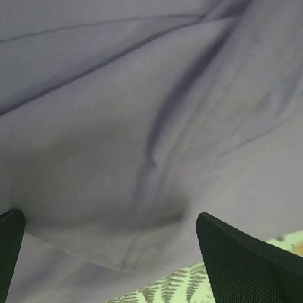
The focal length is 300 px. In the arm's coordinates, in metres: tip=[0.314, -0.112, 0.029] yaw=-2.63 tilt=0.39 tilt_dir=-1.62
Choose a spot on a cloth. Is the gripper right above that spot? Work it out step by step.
Cloth: at (100, 110)
Going straight down, the gripper lands at: (104, 210)
Offset right in the image: about -0.001 m
Offset up in the image: about 0.053 m
Image right, in the arm's axes = (cos(yaw), sin(yaw)) = (cos(-2.63), sin(-2.63)) = (-0.872, -0.490)
Image up, in the arm's axes = (-sin(yaw), cos(yaw)) = (0.490, -0.872)
Move = offset right * image right + offset up * image up = -0.001 * (-0.872, -0.490) + 0.053 * (0.490, -0.872) = (0.027, -0.046) m
Goal = tip + move = (0.314, -0.112) + (0.027, -0.046) = (0.341, -0.158) m
Length of the move = sqrt(0.027^2 + (-0.046)^2) = 0.053 m
Lined up (within 0.02 m)? 0.053 >= 0.02, so no
